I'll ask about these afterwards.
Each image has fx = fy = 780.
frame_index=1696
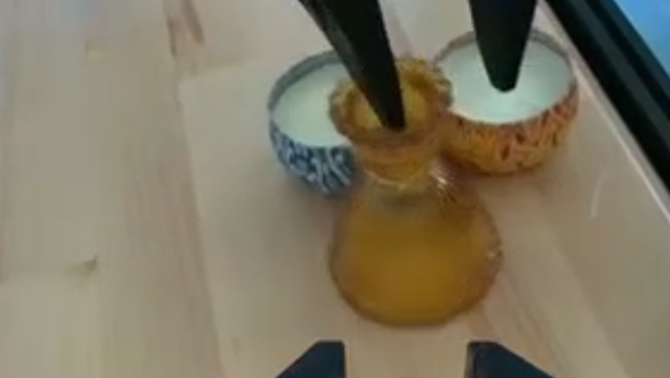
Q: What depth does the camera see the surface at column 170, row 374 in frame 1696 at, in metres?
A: Approx. 0.298 meters.
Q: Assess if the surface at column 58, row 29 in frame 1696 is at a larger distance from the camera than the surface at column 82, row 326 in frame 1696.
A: Yep.
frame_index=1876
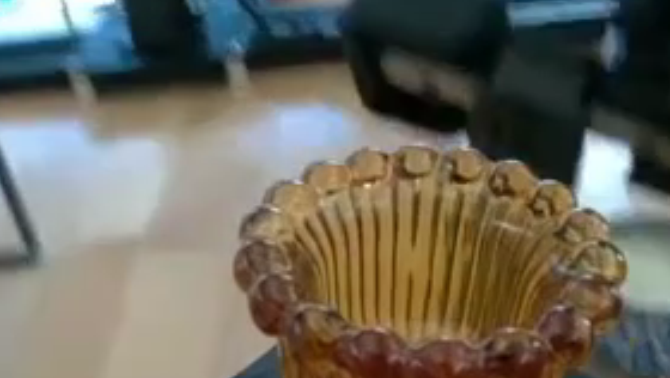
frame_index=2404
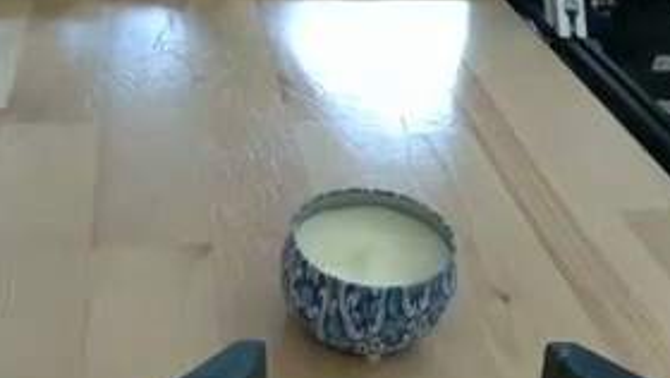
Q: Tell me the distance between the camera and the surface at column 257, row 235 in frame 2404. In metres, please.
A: Approx. 0.323 meters.
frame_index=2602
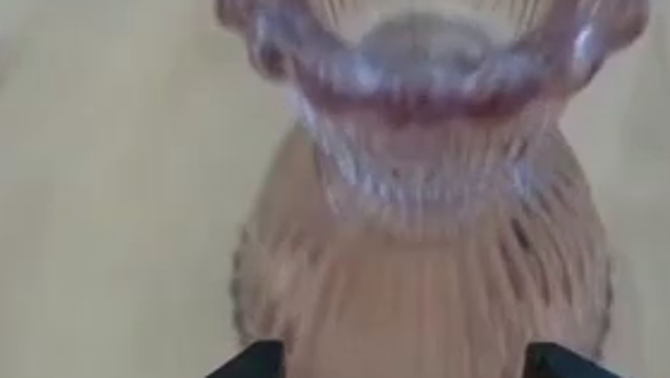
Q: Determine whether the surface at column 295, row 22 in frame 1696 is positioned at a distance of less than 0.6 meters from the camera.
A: Yep.
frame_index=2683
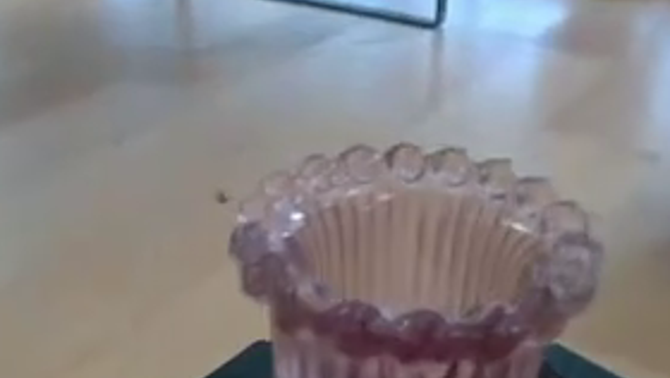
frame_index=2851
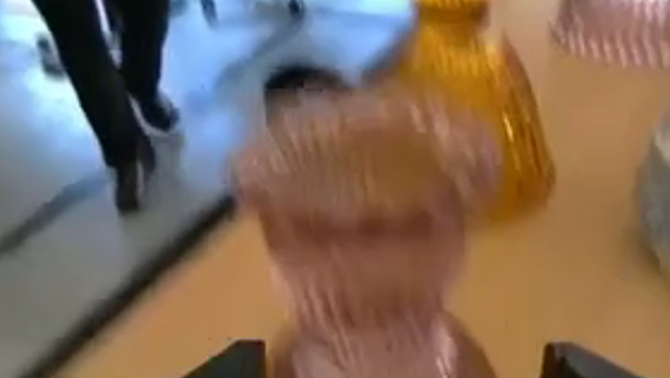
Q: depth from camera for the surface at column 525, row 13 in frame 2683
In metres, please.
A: Approx. 0.478 meters.
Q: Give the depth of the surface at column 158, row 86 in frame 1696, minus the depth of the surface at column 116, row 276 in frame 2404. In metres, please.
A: 0.108 meters.
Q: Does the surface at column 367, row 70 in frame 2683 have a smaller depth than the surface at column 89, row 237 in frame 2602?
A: Nope.
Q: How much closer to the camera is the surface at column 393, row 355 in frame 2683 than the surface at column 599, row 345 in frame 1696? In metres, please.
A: 0.198 meters.
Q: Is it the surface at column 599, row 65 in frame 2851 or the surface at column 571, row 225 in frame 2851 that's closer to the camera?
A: The surface at column 571, row 225 in frame 2851.
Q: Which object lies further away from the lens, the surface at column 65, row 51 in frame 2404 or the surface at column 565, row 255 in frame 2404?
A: The surface at column 65, row 51 in frame 2404.
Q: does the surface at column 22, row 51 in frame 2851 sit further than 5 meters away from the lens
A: Nope.
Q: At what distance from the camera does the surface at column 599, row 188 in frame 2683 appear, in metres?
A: Approx. 0.281 meters.
